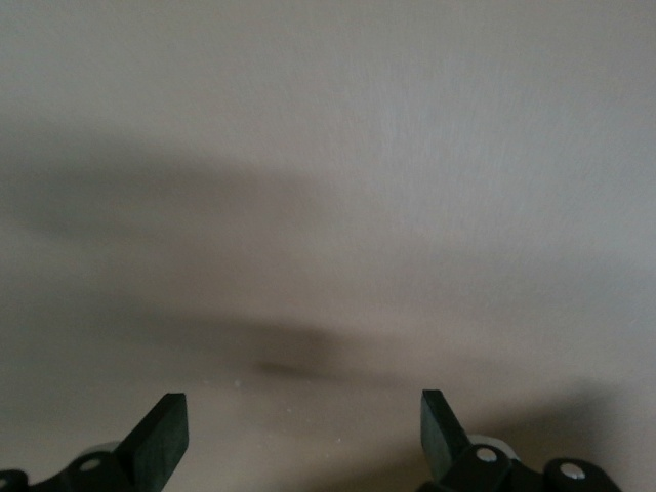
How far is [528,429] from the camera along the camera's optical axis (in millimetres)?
231

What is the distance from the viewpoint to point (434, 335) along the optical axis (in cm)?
21.1

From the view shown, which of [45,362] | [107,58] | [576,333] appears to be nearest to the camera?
[107,58]

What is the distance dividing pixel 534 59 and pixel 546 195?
6.5cm

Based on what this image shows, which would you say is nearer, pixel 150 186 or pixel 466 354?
pixel 150 186

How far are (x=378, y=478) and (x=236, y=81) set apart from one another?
0.729 feet

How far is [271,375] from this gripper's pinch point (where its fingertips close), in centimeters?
4.5

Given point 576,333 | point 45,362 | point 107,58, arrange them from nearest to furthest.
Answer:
point 107,58, point 45,362, point 576,333

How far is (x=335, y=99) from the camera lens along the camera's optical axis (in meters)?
0.179

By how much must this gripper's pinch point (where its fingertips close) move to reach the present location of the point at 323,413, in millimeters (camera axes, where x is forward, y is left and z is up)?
(49, -6, -26)

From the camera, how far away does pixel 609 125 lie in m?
0.197

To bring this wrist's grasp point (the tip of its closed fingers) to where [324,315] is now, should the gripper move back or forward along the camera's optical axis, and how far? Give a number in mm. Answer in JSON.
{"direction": "forward", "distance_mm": 37}

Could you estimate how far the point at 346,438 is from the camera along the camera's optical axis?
218mm

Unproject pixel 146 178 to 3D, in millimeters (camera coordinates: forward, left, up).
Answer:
(176, 83, 32)

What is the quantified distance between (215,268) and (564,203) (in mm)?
178

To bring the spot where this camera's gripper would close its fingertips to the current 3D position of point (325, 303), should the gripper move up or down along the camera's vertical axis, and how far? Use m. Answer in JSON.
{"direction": "up", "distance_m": 0.035}

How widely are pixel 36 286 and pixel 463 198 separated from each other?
0.676ft

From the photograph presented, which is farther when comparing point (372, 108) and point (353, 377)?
point (353, 377)

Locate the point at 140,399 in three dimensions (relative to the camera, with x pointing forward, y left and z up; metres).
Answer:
(0.199, 0.096, -0.075)

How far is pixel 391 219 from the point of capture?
0.194 metres

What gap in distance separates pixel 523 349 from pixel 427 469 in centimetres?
8.9

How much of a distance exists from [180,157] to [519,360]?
0.205 metres

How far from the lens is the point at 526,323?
21.6cm

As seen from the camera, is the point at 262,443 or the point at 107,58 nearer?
the point at 107,58

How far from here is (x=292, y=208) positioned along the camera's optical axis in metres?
0.187

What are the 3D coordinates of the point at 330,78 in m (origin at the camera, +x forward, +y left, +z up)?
(0.176, 0.000, 0.077)

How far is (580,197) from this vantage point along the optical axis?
203 millimetres
